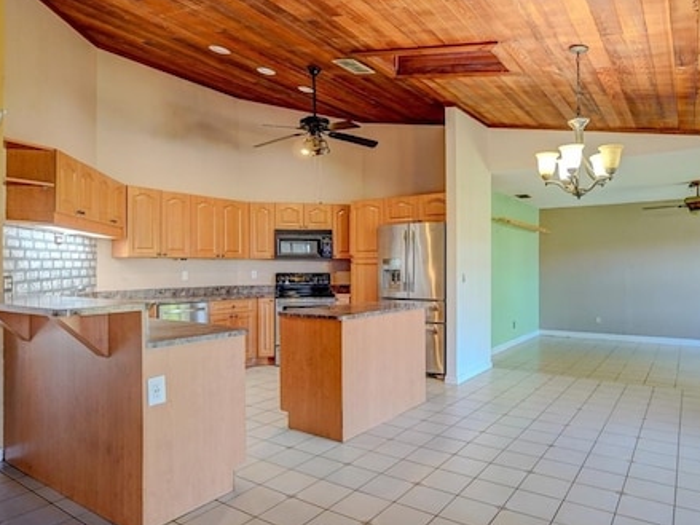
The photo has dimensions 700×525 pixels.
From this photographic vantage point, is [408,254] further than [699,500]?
Yes

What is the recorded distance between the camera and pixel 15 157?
3.90 m

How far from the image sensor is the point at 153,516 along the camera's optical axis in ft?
7.92

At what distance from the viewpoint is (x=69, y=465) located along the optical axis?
279cm

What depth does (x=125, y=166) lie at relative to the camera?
564 centimetres

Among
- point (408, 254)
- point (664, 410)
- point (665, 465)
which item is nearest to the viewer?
point (665, 465)

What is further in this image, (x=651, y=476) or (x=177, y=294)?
(x=177, y=294)

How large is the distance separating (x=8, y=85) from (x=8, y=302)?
2.12 meters

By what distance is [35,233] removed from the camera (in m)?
4.45

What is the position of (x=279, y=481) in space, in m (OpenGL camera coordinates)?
(-0.42, -1.33, -2.94)

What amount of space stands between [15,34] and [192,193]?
8.49 ft

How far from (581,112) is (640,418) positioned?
9.44ft

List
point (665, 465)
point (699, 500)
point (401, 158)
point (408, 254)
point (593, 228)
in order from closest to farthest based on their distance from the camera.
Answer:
point (699, 500)
point (665, 465)
point (408, 254)
point (401, 158)
point (593, 228)

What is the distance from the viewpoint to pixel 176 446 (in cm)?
253

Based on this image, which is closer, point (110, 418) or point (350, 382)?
point (110, 418)

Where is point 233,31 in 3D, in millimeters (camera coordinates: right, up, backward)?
(-954, 1933, -4089)

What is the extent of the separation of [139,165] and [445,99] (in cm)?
359

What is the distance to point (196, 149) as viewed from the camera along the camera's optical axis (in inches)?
248

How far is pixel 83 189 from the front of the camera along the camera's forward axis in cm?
439

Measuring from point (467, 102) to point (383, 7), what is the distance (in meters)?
2.11

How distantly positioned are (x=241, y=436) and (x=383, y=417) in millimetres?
1440

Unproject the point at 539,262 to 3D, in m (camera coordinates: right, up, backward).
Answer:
(3.73, 0.00, -8.97)

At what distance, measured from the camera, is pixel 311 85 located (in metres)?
5.46
